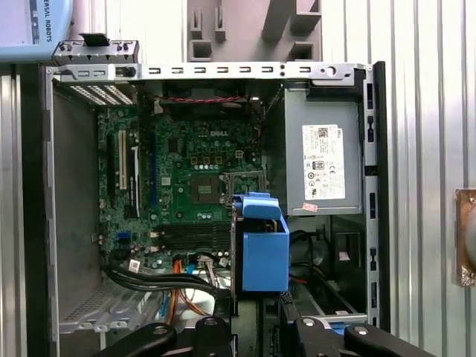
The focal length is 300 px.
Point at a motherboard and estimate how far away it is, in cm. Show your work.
Location: (172, 172)
Opposite edges: (99, 188), (265, 186)
Span in pixels = √((265 − 99)² + (188 − 186)²) = 166 px
True span ≈ 24.5 cm
Depth = focal length × true span ÷ span in pixels = 300 × 24.5 ÷ 166 = 44.3 cm
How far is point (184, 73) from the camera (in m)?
0.28
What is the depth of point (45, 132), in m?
0.28
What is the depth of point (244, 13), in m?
0.45
